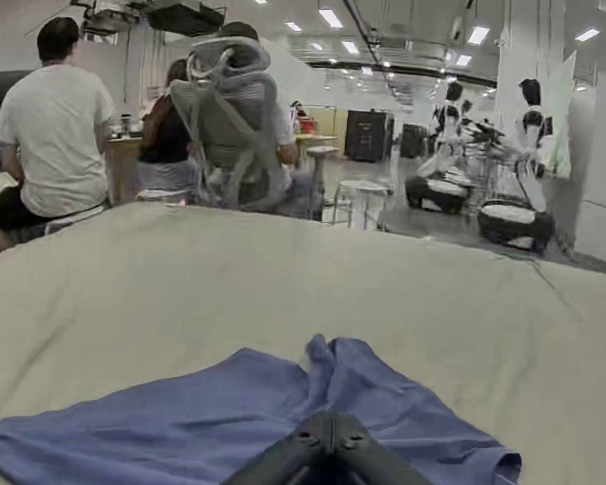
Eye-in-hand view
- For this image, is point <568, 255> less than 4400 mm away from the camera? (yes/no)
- Yes
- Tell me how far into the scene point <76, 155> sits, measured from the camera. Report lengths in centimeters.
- 117.4 cm
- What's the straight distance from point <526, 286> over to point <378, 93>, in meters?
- 7.443 m
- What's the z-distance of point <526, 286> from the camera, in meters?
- 0.698 m
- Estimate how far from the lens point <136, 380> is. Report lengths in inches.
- 15.0 in
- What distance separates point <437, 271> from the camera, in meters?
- 0.765 m
